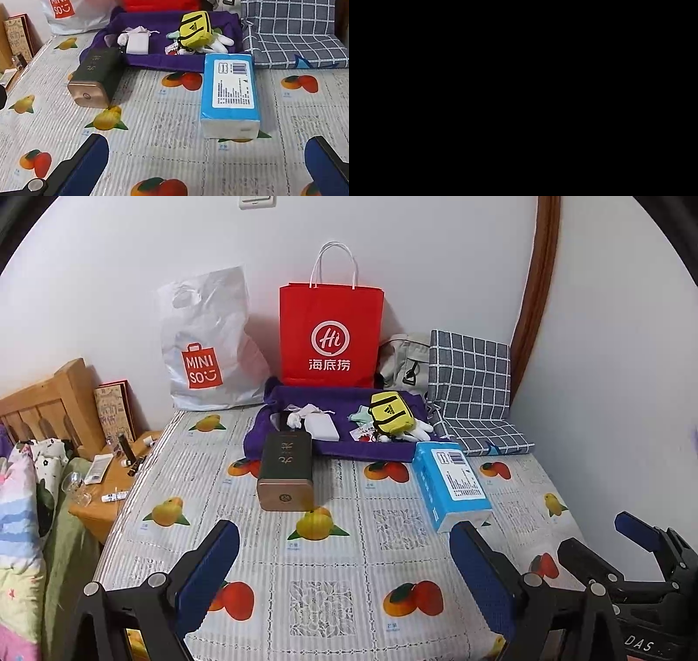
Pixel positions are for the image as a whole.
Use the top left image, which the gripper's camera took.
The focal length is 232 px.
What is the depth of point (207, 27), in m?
0.495
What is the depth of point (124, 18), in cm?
64.8
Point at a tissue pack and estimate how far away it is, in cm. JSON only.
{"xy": [229, 94], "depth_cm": 36.4}
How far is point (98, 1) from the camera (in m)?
0.597
